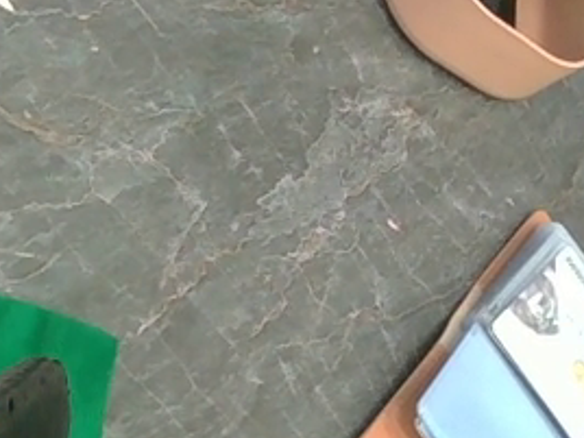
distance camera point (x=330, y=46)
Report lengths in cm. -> 37.8
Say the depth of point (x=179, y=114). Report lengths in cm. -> 32.5
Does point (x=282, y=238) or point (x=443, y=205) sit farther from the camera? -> point (x=443, y=205)
